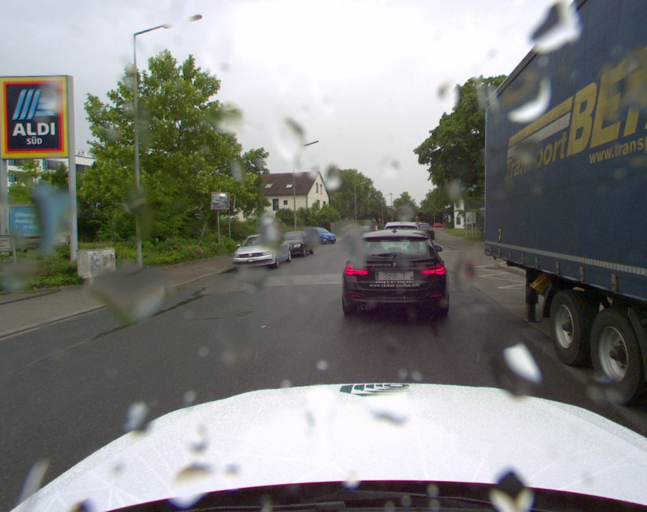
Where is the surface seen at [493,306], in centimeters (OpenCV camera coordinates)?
(314, 89, 750)

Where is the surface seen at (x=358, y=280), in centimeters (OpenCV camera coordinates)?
(56, 35, 638)

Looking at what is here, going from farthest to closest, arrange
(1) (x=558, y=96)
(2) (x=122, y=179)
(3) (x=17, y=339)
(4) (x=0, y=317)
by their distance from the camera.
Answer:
(2) (x=122, y=179) > (4) (x=0, y=317) > (3) (x=17, y=339) > (1) (x=558, y=96)

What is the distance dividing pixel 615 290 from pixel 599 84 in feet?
5.79

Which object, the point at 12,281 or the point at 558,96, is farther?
the point at 12,281

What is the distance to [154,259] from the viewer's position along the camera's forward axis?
55.4ft

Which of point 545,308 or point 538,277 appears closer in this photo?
point 545,308

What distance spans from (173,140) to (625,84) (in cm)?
2321

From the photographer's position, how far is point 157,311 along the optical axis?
8846 mm

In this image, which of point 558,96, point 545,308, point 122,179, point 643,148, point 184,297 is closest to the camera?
point 643,148

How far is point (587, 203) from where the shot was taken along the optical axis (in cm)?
365

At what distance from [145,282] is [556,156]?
497 inches

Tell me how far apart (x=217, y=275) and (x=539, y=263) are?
43.0 ft

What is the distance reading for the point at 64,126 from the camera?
44.5 ft

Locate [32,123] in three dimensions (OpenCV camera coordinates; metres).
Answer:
(-8.77, -4.03, 13.68)

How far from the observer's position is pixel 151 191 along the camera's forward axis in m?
20.7

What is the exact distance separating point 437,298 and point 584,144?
10.3 feet

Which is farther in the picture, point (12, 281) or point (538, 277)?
point (12, 281)

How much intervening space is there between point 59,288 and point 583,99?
41.9 feet

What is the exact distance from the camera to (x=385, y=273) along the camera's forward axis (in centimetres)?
640

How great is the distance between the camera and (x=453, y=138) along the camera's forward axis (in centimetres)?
2857

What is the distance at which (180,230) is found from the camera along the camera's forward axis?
23026mm

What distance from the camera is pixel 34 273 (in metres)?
13.4
